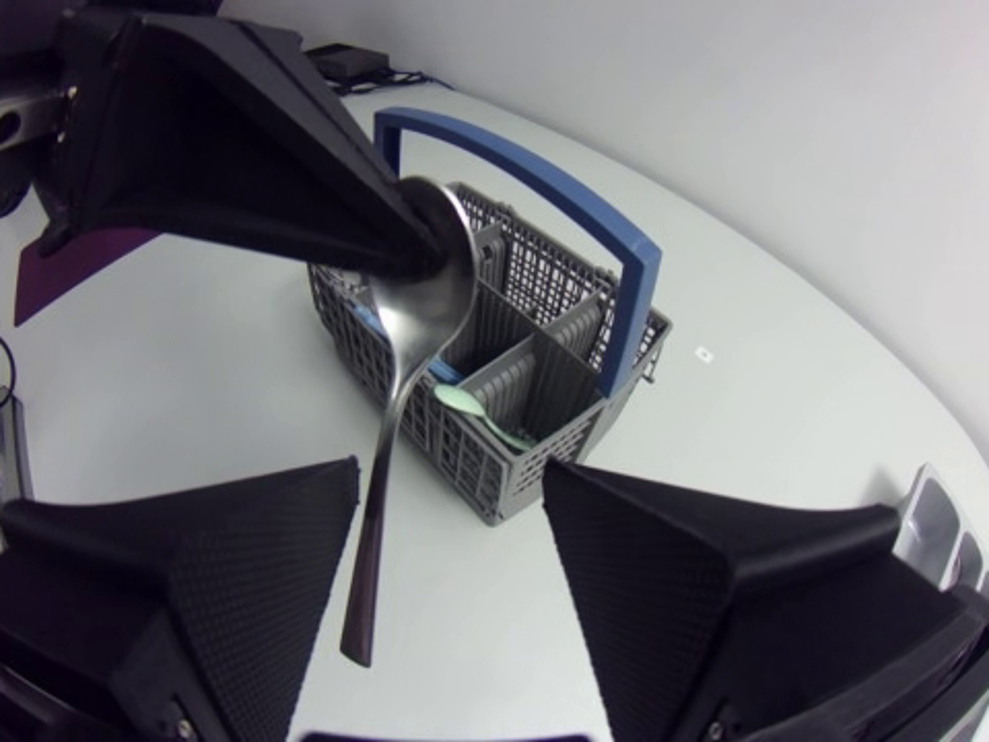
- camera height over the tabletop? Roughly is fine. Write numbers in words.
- Three hundred twenty-two millimetres
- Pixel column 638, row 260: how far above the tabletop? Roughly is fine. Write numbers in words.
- Two hundred six millimetres
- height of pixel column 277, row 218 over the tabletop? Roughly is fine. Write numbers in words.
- Two hundred sixty-six millimetres
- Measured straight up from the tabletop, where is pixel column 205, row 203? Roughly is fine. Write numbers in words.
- Two hundred seventy-two millimetres
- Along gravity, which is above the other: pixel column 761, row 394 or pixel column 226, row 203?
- Pixel column 226, row 203
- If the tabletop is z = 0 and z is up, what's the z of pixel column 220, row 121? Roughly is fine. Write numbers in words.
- Two hundred eighty-eight millimetres
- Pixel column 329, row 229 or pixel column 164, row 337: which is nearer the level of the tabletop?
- Pixel column 164, row 337
